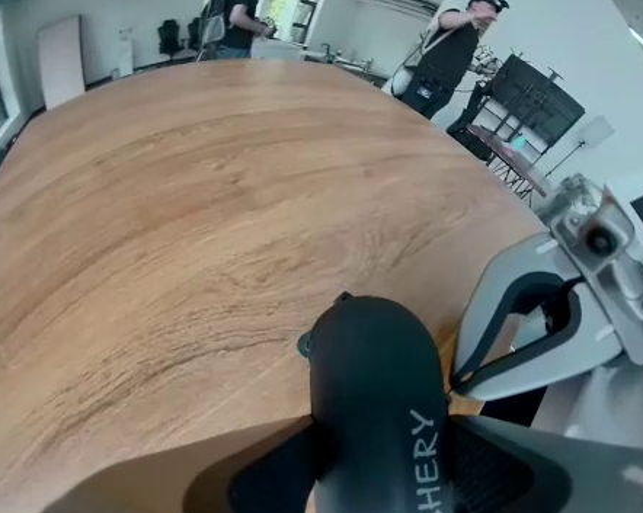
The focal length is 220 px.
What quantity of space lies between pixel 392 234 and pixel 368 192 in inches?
2.62

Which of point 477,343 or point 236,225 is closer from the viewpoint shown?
point 477,343

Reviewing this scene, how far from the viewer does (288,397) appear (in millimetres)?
113

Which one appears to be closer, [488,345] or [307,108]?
[488,345]

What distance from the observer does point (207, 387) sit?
0.11m

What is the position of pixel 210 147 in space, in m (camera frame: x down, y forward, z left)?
(-0.130, 0.256, 0.132)

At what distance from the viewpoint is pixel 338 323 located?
9.1 centimetres

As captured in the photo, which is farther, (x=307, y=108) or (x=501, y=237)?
(x=307, y=108)

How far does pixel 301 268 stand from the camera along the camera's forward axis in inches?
6.78

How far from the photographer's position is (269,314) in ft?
0.47

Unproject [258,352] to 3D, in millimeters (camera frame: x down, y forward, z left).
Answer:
(57, 128, 41)

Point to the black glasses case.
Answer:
[370,381]

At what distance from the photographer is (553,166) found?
194.0 centimetres

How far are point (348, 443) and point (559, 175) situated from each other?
380.8 centimetres

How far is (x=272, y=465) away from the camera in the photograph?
4.7 centimetres

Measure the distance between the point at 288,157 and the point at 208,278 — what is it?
177mm

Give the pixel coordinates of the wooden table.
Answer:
(168, 250)

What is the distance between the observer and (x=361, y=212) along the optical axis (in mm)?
229

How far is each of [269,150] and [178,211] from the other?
133mm
